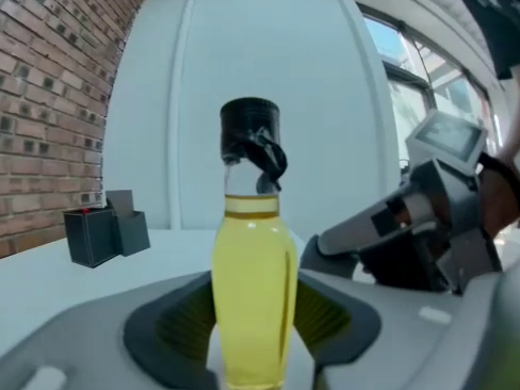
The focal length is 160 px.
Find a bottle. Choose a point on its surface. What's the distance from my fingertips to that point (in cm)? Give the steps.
Where the fingertips would meet: pixel (256, 265), depth ≈ 11.0 cm
Bottle: pixel (254, 272), depth ≈ 9.0 cm
Forward = object depth − fingertip depth = 9.0 − 11.0 = -2.0 cm
Right of the fingertips ≈ -0.3 cm
Down from the fingertips ≈ -0.6 cm
Distance = √(forward² + right² + down²) = √((-2.0)² + (-0.3)² + (-0.6)²) = 2.1 cm
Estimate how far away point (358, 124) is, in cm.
54.8
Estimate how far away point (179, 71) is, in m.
0.56
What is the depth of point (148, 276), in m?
0.25
